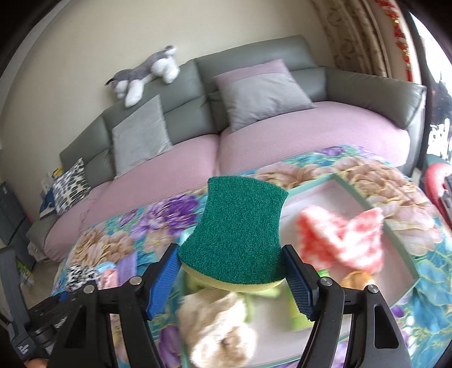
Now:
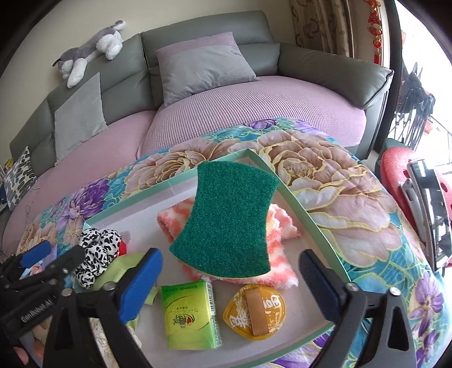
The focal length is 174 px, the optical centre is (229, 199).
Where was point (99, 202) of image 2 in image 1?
[190, 215]
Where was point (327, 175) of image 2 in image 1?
[390, 192]
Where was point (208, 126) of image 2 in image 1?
[285, 152]
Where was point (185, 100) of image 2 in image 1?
[252, 126]
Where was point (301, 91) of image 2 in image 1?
[354, 117]
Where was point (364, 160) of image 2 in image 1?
[411, 177]
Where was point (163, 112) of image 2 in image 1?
[231, 136]
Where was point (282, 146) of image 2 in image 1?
[354, 170]
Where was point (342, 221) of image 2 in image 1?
[403, 225]
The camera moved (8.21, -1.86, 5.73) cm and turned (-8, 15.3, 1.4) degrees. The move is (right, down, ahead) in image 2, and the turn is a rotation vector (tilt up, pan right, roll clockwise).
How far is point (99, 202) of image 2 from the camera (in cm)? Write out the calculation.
Same point in image 1: (190, 215)
Lens distortion: too large to triangulate
Estimated depth ~ 28.1 cm
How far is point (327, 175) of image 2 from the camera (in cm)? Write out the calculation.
Same point in image 1: (390, 192)
Lens distortion: too large to triangulate
Estimated depth ~ 20.9 cm
